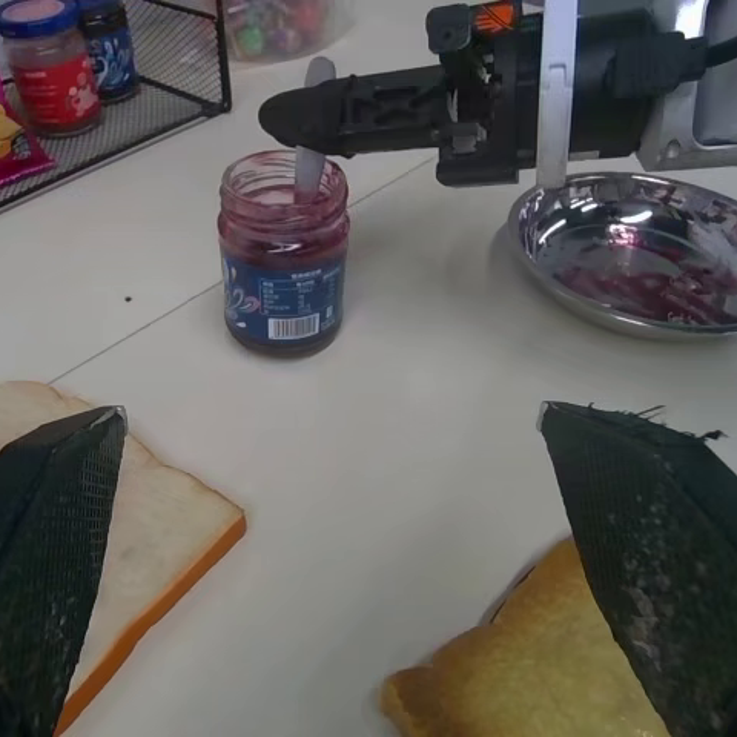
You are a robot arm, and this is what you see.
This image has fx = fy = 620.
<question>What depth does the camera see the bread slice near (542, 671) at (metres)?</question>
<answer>Approx. 0.173 metres.</answer>
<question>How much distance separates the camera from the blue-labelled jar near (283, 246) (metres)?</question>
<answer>Approx. 0.246 metres.</answer>
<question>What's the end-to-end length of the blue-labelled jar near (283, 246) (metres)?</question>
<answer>Approx. 0.090 metres.</answer>
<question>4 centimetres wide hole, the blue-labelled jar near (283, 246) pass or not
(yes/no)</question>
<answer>No.</answer>
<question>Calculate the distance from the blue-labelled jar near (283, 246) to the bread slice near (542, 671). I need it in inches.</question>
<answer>Approx. 6.8 inches.</answer>
